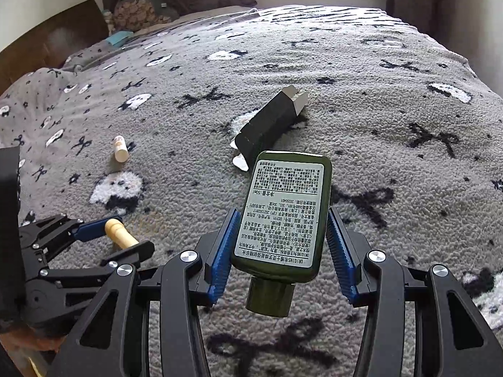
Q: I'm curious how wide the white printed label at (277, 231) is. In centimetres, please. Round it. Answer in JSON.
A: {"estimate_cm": 3}
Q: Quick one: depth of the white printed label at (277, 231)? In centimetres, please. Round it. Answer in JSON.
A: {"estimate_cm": 10}
